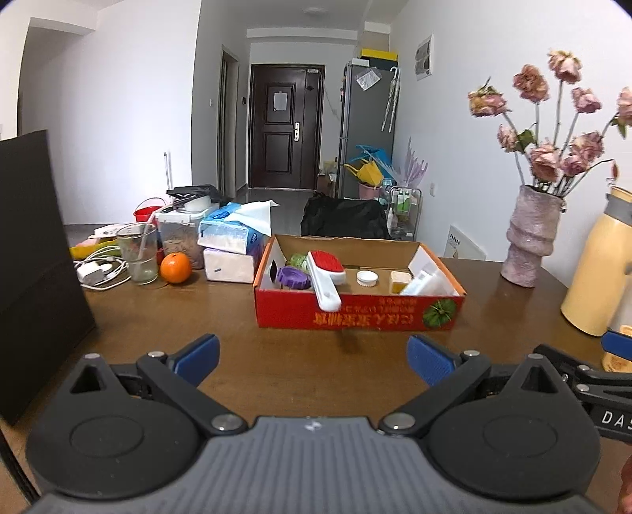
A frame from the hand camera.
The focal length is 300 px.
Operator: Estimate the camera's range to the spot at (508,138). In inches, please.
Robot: 21.6 in.
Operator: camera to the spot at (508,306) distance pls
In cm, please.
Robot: About 53.8 cm.
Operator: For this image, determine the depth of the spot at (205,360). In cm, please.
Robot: The spot at (205,360) sits about 11.8 cm away.
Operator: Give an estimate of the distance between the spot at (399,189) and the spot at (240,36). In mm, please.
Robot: About 3494 mm.
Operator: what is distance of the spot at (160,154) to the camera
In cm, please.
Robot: Looks like 249.1 cm.
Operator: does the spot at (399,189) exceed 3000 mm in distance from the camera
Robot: Nope.
